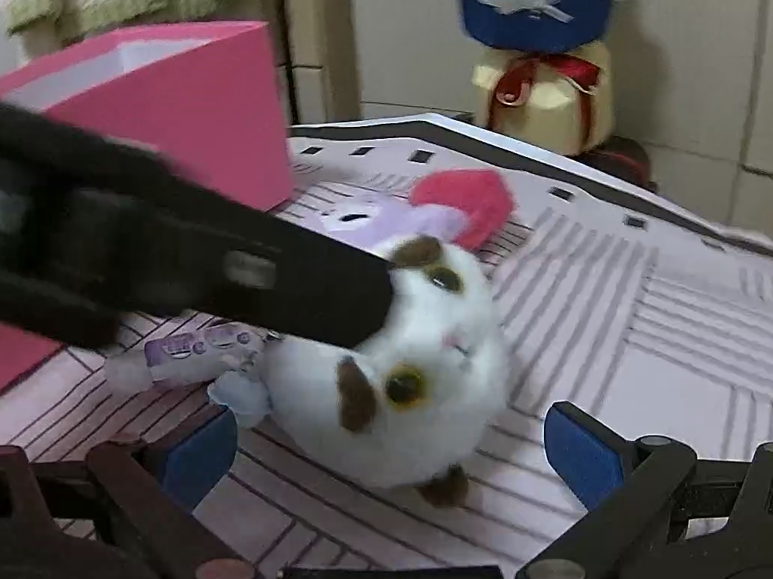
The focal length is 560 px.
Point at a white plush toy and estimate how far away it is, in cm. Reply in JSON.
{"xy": [394, 411], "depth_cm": 13.7}
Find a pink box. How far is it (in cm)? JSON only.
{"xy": [193, 92], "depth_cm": 26.0}
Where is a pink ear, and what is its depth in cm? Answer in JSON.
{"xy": [481, 194], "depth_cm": 26.7}
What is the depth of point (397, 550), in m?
0.158
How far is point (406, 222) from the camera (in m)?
0.234
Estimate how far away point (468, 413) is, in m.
0.140
